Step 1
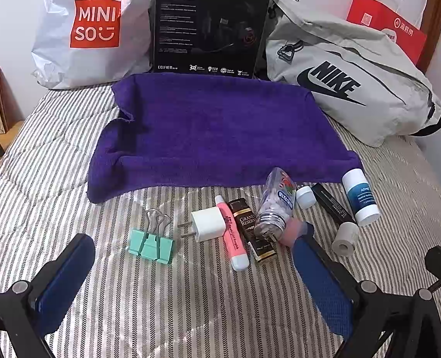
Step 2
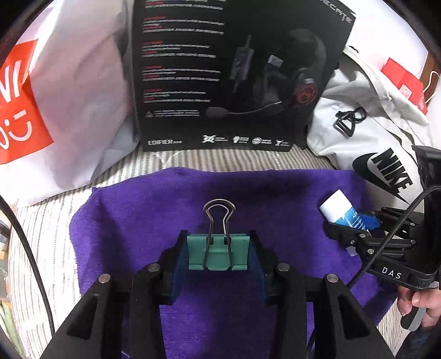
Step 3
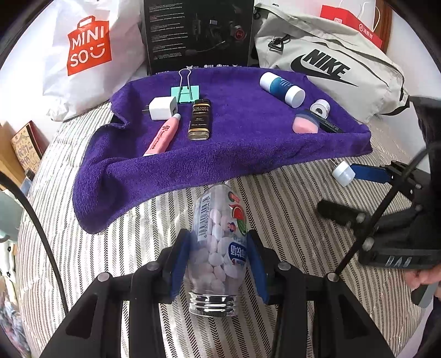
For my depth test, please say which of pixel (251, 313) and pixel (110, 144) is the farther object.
Pixel (110, 144).

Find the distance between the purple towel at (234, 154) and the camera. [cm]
13.0cm.

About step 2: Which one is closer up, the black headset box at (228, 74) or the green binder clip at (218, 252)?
The green binder clip.

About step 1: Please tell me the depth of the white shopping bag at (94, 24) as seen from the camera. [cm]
27.7cm.

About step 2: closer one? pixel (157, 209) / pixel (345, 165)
Pixel (157, 209).

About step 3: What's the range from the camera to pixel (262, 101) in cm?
22.7cm.

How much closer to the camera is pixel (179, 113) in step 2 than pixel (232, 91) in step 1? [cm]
24.4cm.

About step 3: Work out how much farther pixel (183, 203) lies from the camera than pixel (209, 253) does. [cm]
5.1cm.

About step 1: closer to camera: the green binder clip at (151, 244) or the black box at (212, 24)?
The green binder clip.

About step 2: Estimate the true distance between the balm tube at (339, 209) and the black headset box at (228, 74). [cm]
17.6cm.

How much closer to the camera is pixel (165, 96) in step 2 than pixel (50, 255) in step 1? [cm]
4.3cm.

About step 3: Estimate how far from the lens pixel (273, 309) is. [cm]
9.5cm.

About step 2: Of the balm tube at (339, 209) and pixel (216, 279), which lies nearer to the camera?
Pixel (216, 279).

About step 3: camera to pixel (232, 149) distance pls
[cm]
12.7cm.

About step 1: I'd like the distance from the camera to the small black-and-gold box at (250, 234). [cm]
24.0cm.

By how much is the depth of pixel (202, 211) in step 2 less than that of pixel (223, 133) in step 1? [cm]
18.6cm.

